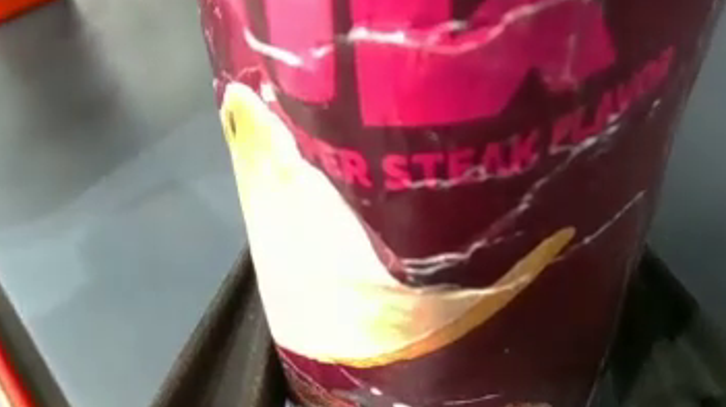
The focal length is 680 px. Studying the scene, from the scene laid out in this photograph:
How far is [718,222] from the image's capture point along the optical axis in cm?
19.8

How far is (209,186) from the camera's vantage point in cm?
23.2

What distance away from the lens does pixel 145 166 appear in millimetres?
243

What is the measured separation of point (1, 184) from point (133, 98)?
0.057 meters

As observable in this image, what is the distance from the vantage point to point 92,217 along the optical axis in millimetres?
230

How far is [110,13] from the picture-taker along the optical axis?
0.308 metres

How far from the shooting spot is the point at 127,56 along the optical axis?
0.937ft

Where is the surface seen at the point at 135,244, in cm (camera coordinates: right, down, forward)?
(-7.2, 1.4, 22.0)

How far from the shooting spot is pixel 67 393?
188mm

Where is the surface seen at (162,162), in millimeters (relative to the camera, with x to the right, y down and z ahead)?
(-70, -14, 243)

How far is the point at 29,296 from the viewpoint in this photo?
0.213 m

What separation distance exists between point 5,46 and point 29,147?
0.229 ft

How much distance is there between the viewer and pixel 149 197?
0.233m

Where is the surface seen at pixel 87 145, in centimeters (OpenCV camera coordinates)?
(-10.0, -2.0, 25.4)

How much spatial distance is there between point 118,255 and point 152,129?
57 millimetres
